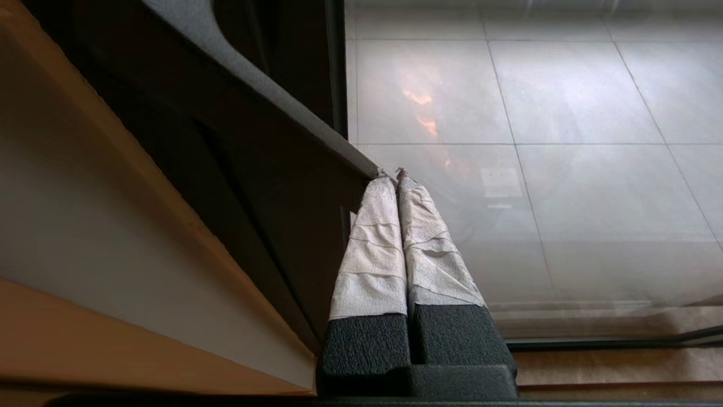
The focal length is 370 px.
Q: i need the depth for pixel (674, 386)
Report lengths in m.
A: 1.035 metres
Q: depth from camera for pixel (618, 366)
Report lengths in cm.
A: 106.3 centimetres
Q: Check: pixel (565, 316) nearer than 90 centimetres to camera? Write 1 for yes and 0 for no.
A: 0
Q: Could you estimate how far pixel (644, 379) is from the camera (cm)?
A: 105.2 centimetres
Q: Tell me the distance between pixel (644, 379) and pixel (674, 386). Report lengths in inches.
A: 2.8 inches
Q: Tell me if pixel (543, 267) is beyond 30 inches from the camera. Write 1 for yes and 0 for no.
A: 1
